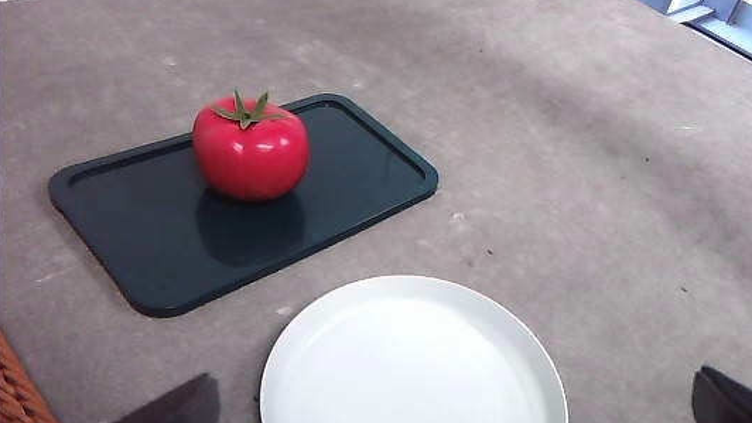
Lining my fingers up with the plate near (413, 410) takes a sideways move of 2.9 cm to the left.
Relative to the fingertips, the closer of the tomato near (250, 149) and the basket near (17, 410) is the basket.
The lateral move that lines the hand up with the tray near (335, 198) is 10.2 cm to the left.
